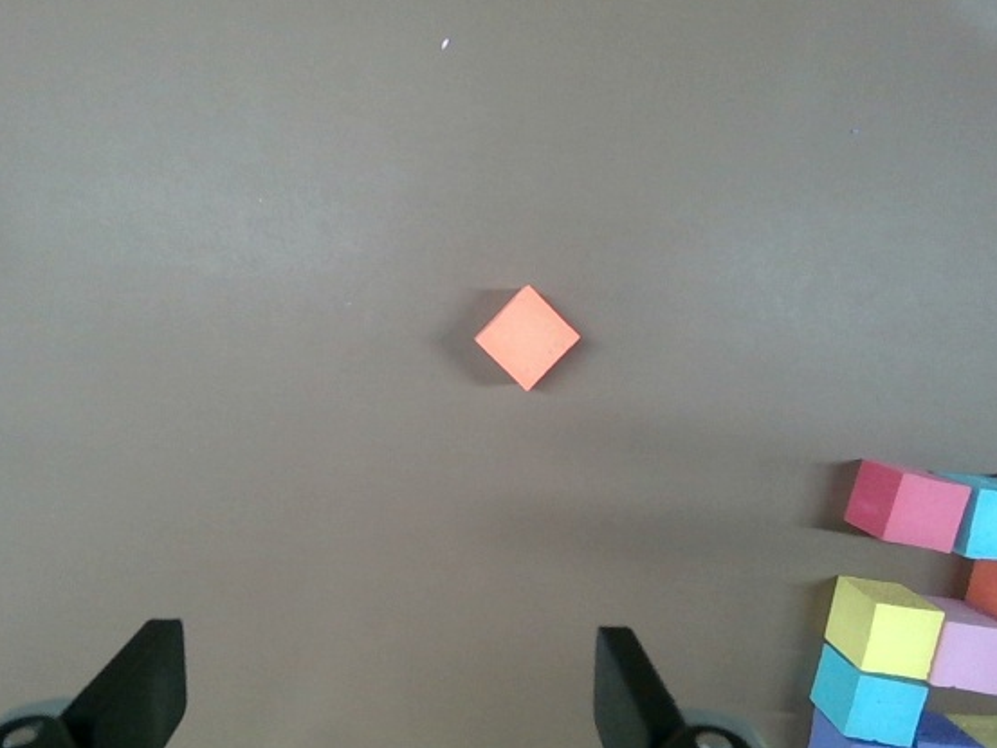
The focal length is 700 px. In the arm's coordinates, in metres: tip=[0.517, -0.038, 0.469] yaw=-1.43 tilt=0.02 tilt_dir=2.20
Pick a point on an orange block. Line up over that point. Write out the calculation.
Orange block: pixel (527, 337)
Going straight down, the gripper lands at: (432, 417)
Offset right in the picture ≈ 0.079 m
Offset up in the picture ≈ 0.070 m
Picture right, in the arm's axes = (cos(yaw), sin(yaw)) = (cos(-1.43), sin(-1.43)) = (0.140, -0.990)
Picture up, in the arm's axes = (-sin(yaw), cos(yaw)) = (0.990, 0.140)
Move = offset right · picture right + offset up · picture up = 0.079 · (0.140, -0.990) + 0.070 · (0.990, 0.140) = (0.080, -0.068) m
New position = tip + move = (0.517, -0.038) + (0.080, -0.068) = (0.597, -0.106) m
Distance to move = √(0.080² + (-0.068)²) = 0.105 m
Lined up to begin with (within 0.02 m)? 0.105 ≥ 0.02, so no
